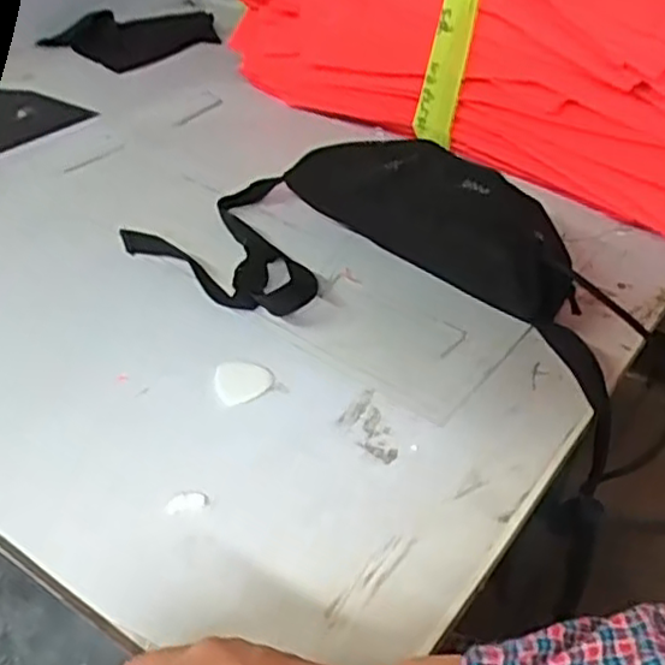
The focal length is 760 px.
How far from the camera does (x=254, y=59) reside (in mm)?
958

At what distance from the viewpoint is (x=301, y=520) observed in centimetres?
46.2

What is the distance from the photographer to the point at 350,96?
843 mm

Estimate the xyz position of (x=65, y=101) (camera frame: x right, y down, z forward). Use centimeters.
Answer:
(-32.2, -27.8, 91.0)

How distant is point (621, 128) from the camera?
0.71 m

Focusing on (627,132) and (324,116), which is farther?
(324,116)

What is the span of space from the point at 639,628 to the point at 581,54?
1.844 ft

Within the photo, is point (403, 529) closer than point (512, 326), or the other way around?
point (403, 529)

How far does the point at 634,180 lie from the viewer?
70.9 centimetres

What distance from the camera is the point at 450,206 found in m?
0.58

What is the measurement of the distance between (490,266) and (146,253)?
0.29 meters

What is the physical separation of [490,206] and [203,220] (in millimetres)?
273

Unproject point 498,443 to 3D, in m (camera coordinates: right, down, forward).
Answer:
(0.112, 0.075, 0.514)

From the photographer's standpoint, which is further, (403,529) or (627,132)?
(627,132)

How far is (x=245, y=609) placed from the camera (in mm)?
419

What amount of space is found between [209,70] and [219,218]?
389 mm

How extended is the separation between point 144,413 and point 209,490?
83mm

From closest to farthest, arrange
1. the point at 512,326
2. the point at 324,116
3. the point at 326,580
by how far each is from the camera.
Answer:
the point at 326,580 → the point at 512,326 → the point at 324,116

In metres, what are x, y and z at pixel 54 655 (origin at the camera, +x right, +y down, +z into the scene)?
(-0.137, 0.160, 0.377)

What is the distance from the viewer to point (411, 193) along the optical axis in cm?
60.1

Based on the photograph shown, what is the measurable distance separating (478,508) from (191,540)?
6.94 inches

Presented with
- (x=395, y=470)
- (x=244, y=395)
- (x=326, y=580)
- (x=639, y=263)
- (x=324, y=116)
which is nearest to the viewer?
(x=326, y=580)

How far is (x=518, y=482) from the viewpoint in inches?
19.19
